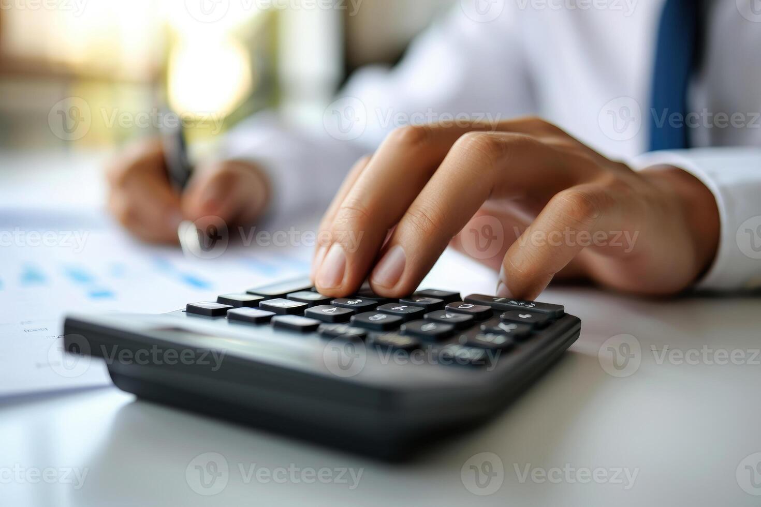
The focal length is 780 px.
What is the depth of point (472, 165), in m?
0.325
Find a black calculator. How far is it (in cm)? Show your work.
Position in the image: (334, 362)
Edges: (68, 347), (551, 362)
Size in the image = √((551 − 68)² + (362 − 347)²) = 483 px
Real size ≈ 14.0 cm
Depth = focal length × real size / size in the image = 780 × 14.0 / 483 = 22.6 cm
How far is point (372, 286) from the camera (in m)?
0.312
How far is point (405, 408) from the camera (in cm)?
19.3
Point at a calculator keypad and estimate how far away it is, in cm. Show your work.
Position in the image: (393, 317)
Edges: (189, 306), (557, 317)
Size in the image = √((557 − 189)² + (317 − 306)²) = 368 px
Real size ≈ 12.4 cm
Depth = focal length × real size / size in the image = 780 × 12.4 / 368 = 26.3 cm
